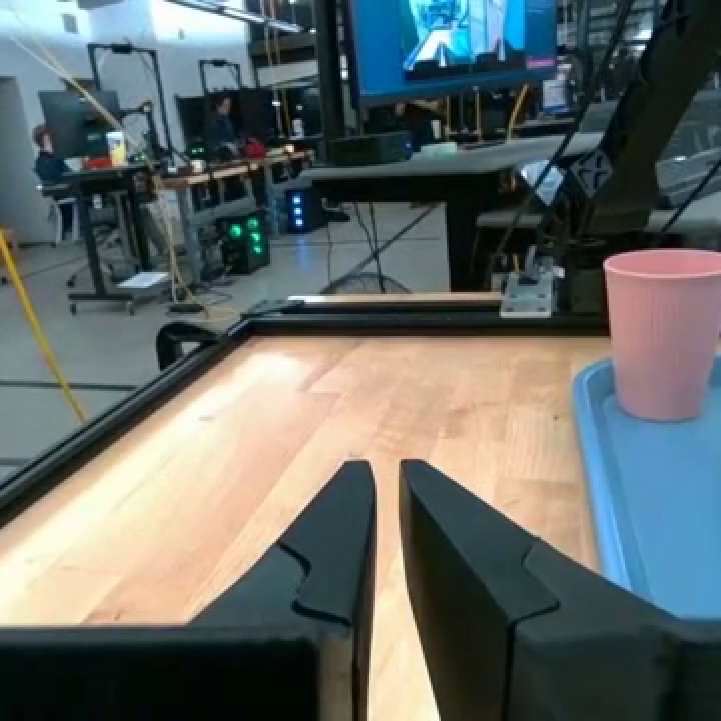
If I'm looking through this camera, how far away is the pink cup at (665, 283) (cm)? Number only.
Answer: 41.5
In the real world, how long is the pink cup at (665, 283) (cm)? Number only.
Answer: 12.3
